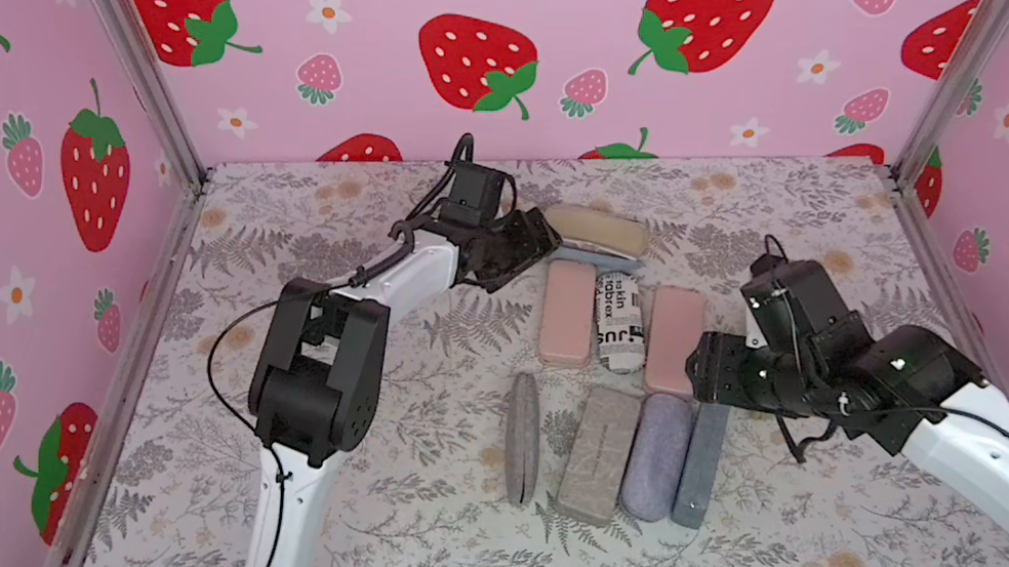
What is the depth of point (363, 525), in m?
0.875
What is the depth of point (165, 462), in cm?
92.5
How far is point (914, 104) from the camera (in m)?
1.169
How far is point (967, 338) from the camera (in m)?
1.081
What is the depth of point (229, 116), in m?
1.185
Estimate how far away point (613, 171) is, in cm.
123.7
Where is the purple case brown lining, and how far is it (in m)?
(661, 442), 0.903 m
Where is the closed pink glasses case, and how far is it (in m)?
(568, 299), 1.062 m
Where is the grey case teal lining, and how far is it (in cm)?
(592, 471), 87.8 cm
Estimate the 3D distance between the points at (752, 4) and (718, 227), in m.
0.333
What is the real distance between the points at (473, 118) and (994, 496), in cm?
88.1
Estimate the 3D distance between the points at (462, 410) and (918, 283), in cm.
69.6
